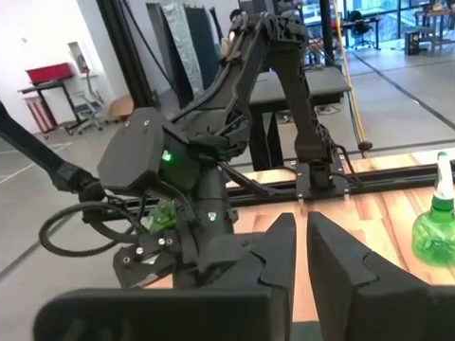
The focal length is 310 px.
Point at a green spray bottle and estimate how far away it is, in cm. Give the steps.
Position in the image: (440, 228)
Edge pixels: (438, 265), (446, 154)
Span in the image = √((446 - 438)² + (265 - 154)²) = 111 px
Physical span ≈ 18.2 cm
Distance = focal length · physical span / span in the image = 310 · 18.2 / 111 = 50.8 cm
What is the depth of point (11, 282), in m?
1.987
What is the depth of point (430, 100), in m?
3.711
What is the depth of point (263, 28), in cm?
41.5
